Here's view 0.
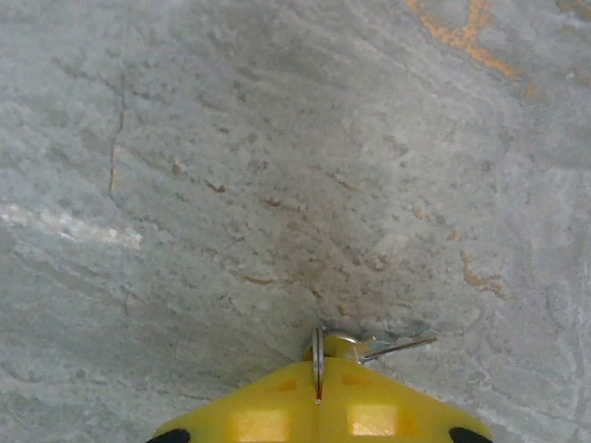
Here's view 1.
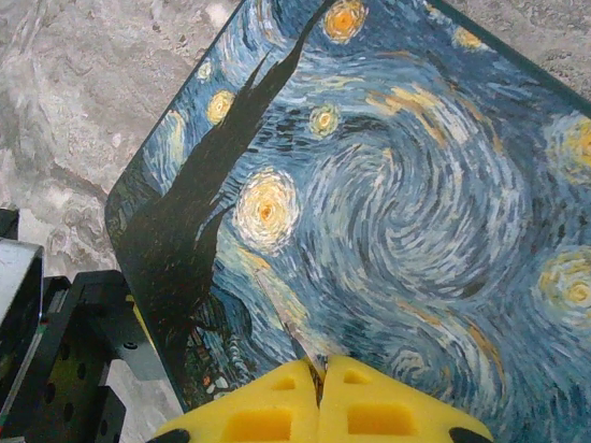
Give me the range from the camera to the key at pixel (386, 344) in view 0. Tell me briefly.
The key at pixel (386, 344) in view 0 sits about 9.3 cm away.

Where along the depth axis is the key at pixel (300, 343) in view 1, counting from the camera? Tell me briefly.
10.6 cm or so.

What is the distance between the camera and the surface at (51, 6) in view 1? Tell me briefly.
39.4 cm or so.

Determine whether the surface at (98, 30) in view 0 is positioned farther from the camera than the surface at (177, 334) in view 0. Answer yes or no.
No

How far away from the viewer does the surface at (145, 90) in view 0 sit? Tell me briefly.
It's about 7.2 cm away.

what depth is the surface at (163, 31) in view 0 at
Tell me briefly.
That's 6.9 cm.

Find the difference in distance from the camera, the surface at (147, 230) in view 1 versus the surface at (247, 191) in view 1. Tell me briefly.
The surface at (147, 230) in view 1 sits 2.3 cm further back.

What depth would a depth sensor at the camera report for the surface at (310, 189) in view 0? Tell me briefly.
I'd estimate 8.0 cm.

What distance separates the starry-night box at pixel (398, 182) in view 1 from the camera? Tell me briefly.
I'd estimate 9.7 cm.

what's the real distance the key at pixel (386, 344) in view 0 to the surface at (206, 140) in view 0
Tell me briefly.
It comes to 5.8 cm.

